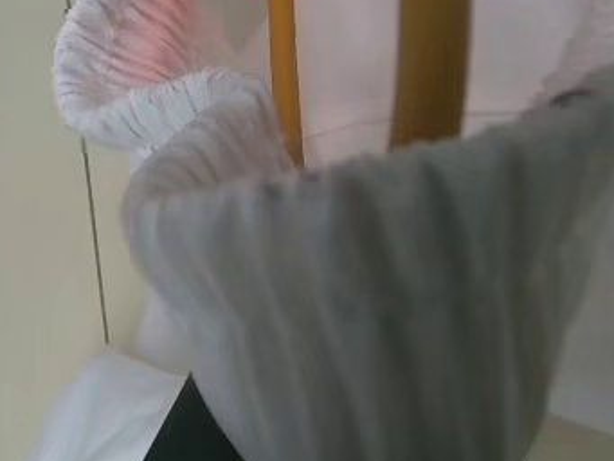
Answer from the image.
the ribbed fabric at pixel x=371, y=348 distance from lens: 67 millimetres
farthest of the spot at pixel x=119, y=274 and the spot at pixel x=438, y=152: The spot at pixel x=119, y=274
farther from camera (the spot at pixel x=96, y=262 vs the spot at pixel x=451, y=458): The spot at pixel x=96, y=262
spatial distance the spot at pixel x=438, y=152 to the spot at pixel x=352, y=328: 19 millimetres
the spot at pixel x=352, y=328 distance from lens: 67 millimetres
